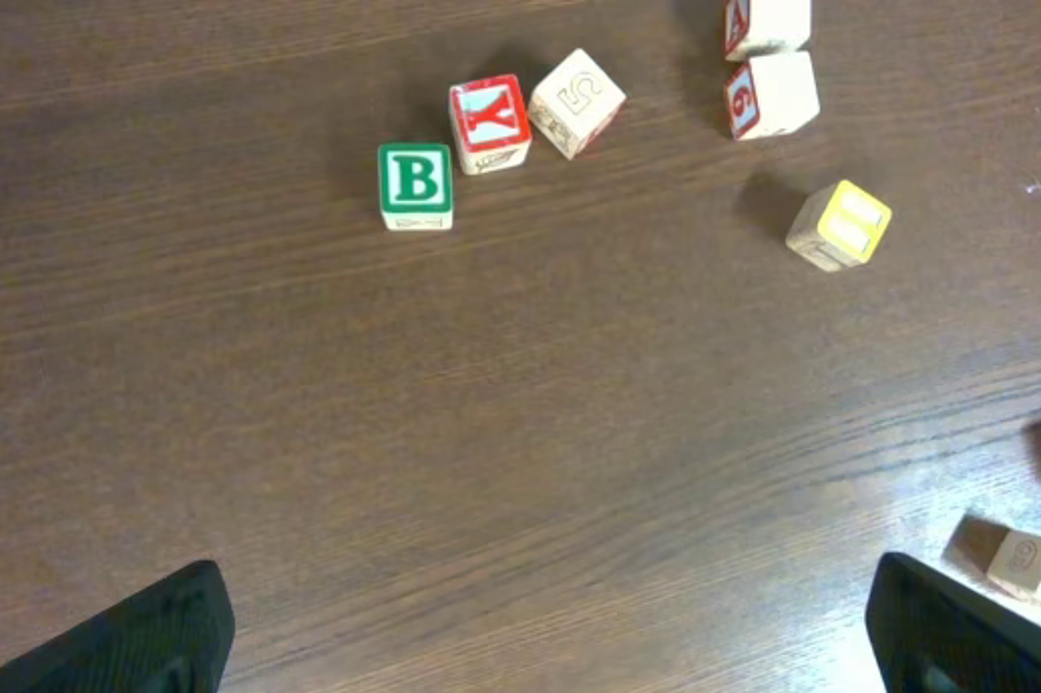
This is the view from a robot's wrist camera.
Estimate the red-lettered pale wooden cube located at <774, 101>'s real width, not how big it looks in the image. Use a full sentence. To grasp the red-lettered pale wooden cube located at <774, 101>, the gripper must open about 3.9 centimeters.
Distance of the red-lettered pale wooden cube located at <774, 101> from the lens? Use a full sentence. Seen from the camera, the red-lettered pale wooden cube located at <774, 101> lies at a depth of 30.3 centimeters.
